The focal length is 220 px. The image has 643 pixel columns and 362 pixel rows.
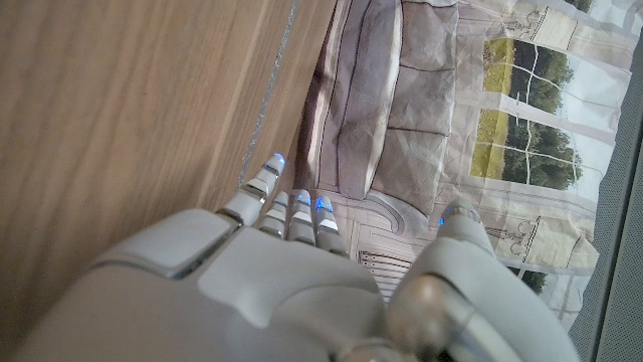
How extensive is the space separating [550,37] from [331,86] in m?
0.61

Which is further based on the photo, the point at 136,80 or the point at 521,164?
the point at 521,164

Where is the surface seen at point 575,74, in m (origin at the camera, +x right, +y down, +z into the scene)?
(0.649, -0.274, 0.581)

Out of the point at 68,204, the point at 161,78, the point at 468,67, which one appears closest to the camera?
the point at 68,204

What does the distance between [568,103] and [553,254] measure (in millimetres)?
369

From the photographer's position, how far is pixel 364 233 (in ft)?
1.70

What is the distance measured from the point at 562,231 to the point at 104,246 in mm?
781

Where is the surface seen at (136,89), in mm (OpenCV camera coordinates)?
(-100, -48, 118)

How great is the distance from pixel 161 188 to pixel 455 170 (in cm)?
57.9

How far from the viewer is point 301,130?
55.8cm

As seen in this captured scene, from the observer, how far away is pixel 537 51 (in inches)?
22.01

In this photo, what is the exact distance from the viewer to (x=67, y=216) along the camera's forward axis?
0.10 m

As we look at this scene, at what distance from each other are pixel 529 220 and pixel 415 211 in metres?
0.25

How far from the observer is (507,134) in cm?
52.7

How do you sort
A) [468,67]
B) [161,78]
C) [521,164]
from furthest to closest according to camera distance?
[468,67] → [521,164] → [161,78]

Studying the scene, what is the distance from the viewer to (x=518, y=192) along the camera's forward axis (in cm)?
51.6

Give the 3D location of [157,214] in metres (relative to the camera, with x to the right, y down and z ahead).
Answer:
(-0.122, 0.017, 0.161)

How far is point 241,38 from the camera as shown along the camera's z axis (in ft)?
0.66

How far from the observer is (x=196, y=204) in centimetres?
21.0

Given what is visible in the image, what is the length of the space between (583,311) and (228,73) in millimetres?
974

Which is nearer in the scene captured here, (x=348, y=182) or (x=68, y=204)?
(x=68, y=204)

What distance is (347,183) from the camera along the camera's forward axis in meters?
0.56

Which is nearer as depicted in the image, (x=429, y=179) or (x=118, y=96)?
(x=118, y=96)
